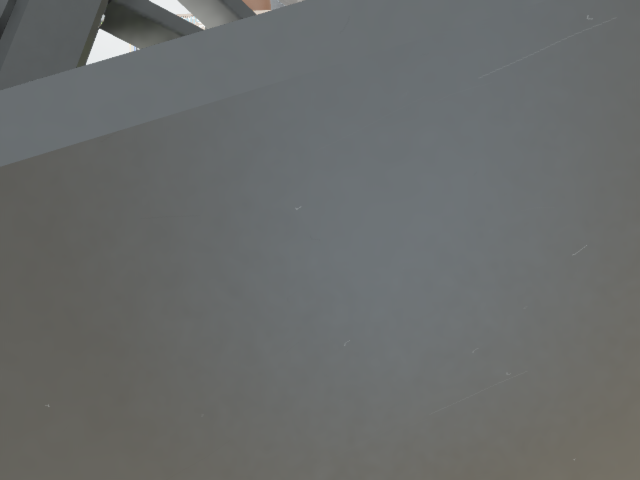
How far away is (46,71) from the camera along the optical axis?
0.52 m

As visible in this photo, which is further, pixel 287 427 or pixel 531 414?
pixel 531 414

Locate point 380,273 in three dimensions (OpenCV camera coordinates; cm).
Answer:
(1.7, 0.9, 47.0)

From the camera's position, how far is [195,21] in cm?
95.8

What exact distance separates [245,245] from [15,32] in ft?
0.43

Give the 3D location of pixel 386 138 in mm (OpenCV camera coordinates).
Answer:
(16, -25, 412)

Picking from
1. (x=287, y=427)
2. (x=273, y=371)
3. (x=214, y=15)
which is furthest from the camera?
(x=214, y=15)

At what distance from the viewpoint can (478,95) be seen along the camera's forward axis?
412 millimetres

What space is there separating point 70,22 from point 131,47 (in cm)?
42.3

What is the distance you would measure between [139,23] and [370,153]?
18.5cm

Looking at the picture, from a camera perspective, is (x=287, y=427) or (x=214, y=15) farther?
(x=214, y=15)

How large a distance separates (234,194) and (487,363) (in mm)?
170

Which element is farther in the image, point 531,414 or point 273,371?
point 531,414

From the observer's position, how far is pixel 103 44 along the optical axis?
41.19 inches

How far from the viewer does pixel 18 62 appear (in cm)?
51.0

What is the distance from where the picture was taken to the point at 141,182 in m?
0.39

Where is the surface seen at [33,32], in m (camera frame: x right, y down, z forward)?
(-0.089, -0.065, 0.518)

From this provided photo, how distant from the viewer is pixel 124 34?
22.91 inches

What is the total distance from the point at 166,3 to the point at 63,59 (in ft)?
1.81

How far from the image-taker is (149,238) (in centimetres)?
41.0

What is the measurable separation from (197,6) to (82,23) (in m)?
0.08

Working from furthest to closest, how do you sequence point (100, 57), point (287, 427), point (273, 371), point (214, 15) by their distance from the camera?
point (100, 57) → point (214, 15) → point (287, 427) → point (273, 371)

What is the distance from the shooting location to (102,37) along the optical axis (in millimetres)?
1049
